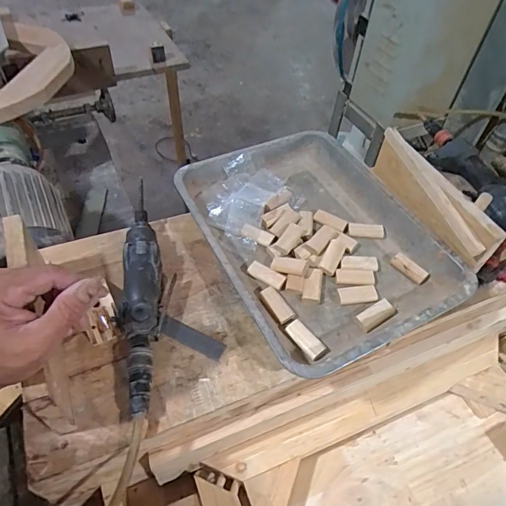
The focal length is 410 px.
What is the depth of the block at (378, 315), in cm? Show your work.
Edges: (360, 325), (391, 304)
Real size ≈ 4.9 cm
Size in the image = √((391 - 360)² + (325 - 304)²) = 37 px
Depth = focal length × real size / size in the image = 410 × 4.9 / 37 = 54.3 cm
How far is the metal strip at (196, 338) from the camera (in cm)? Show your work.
Edges: (161, 323), (223, 353)
Real size ≈ 8.4 cm
Size in the image = √((223 - 161)² + (353 - 323)²) = 69 px
Depth = focal length × real size / size in the image = 410 × 8.4 / 69 = 49.9 cm
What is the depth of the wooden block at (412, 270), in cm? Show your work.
Edges: (393, 256), (426, 281)
Real size ≈ 6.0 cm
Size in the image = √((426 - 393)² + (281 - 256)²) = 41 px
Depth = focal length × real size / size in the image = 410 × 6.0 / 41 = 60.0 cm
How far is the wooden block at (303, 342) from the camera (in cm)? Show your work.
Edges: (289, 323), (321, 357)
Real size ≈ 5.9 cm
Size in the image = √((321 - 289)² + (357 - 323)²) = 47 px
Depth = focal length × real size / size in the image = 410 × 5.9 / 47 = 51.5 cm
